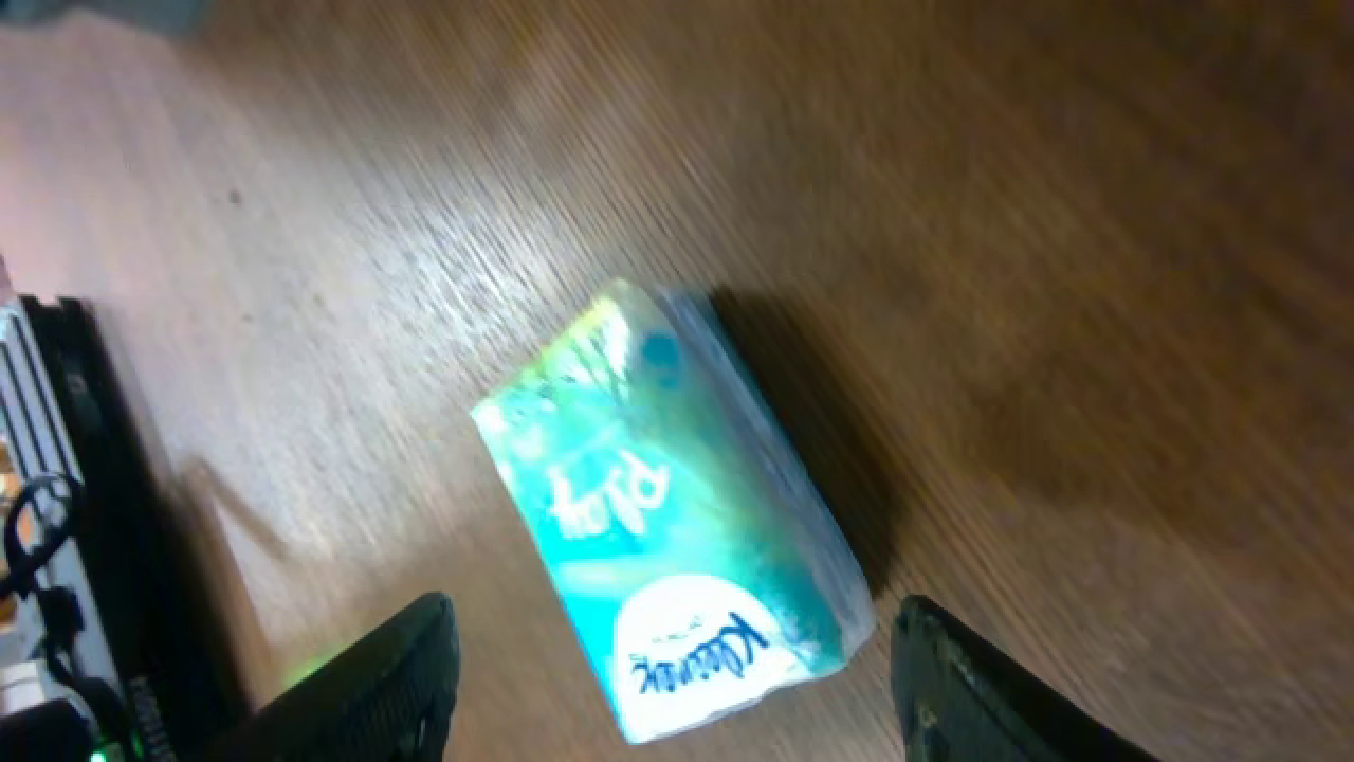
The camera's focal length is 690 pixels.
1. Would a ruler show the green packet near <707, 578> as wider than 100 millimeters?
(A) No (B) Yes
A
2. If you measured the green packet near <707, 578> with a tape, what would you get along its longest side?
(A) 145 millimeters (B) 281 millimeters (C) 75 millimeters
C
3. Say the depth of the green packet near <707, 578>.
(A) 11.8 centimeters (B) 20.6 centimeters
A
